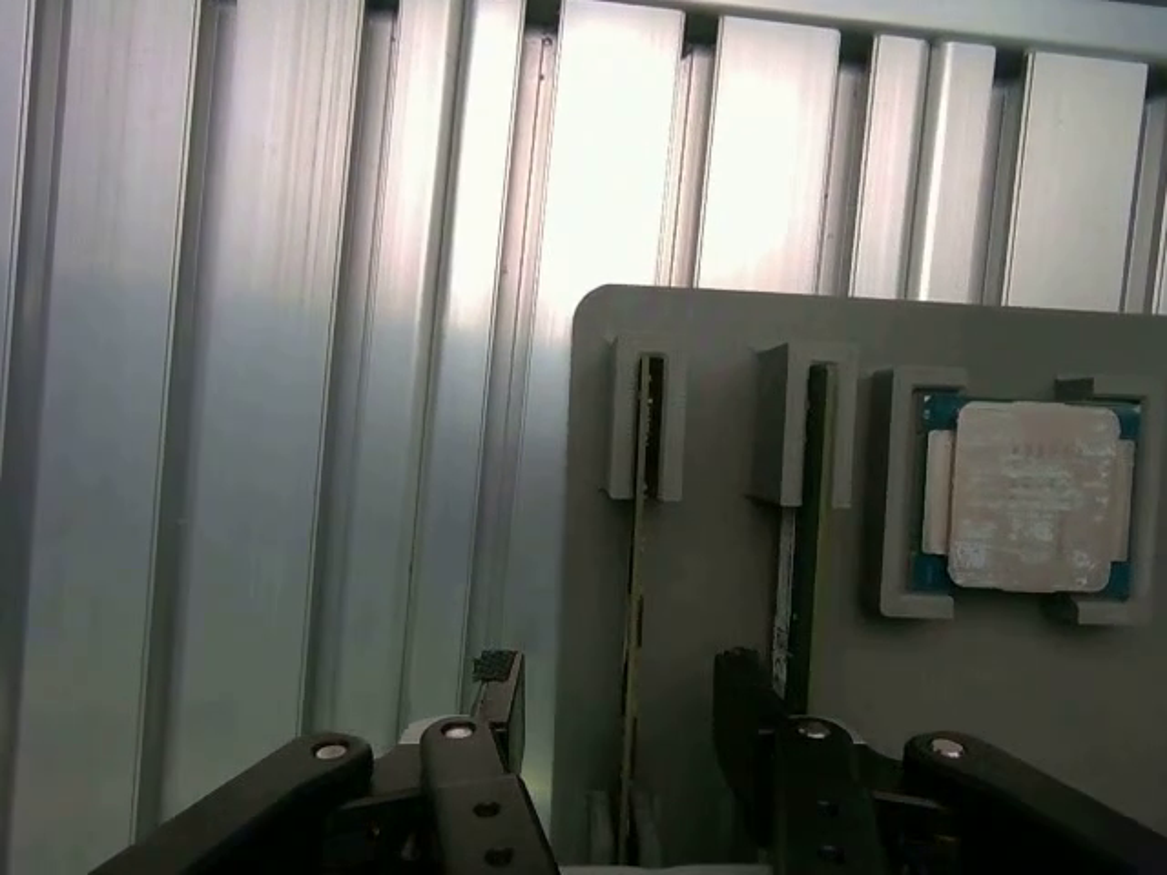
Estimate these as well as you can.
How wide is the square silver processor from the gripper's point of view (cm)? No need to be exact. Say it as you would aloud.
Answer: four centimetres
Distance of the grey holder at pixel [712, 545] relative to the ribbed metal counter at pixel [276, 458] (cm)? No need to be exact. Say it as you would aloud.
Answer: eleven centimetres
